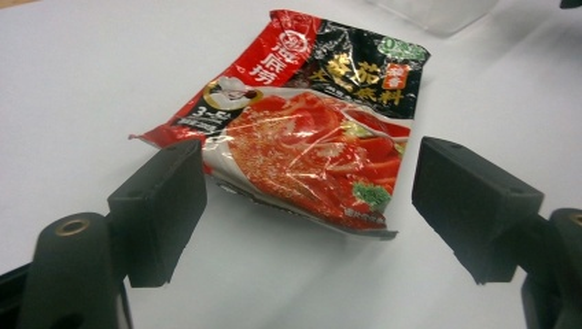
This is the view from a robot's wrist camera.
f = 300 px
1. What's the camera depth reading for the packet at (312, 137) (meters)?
0.184 m.
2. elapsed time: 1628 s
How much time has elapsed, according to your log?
The elapsed time is 1628 s.
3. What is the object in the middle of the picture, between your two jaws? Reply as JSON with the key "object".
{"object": "food packet"}
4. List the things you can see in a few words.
food packet, white surface, black gripper jaws, clear plastic item
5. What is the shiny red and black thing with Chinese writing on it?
It is a packet of food, labelled as a tomato hot pot base.
